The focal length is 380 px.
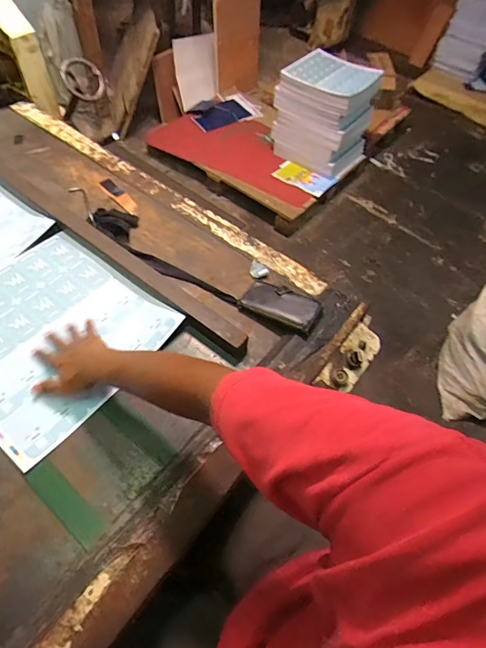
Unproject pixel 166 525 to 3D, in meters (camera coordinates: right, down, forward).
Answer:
(-0.108, 0.285, 0.540)

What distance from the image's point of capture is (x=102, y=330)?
2.359 feet

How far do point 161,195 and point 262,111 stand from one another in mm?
2001

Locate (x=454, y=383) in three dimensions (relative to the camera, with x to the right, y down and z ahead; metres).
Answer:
(0.829, 0.232, 1.500)

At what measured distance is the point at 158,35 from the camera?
2.126 metres

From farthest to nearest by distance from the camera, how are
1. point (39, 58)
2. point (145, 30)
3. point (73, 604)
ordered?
1. point (145, 30)
2. point (39, 58)
3. point (73, 604)

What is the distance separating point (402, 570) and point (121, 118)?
9.381 feet

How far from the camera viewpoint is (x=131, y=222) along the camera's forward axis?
888mm

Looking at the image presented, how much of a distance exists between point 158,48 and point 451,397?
2443mm

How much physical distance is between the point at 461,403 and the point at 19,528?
148.8 centimetres

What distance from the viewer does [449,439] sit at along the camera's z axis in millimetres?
242

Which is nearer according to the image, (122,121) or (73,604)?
(73,604)

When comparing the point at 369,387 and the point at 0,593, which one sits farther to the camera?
the point at 369,387

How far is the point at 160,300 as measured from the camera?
2.470 feet

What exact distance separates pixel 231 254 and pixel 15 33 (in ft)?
3.006

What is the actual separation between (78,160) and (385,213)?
1737mm

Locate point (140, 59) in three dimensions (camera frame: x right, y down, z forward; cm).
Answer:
(-60.6, -156.8, 225.6)

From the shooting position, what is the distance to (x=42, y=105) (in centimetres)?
120.6

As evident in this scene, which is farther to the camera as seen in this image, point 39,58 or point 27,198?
point 39,58

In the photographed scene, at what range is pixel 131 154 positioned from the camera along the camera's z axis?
246.2 centimetres

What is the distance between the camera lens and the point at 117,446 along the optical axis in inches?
24.07

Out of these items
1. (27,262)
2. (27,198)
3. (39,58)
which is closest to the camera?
(27,262)

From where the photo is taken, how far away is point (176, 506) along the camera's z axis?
21.75 inches
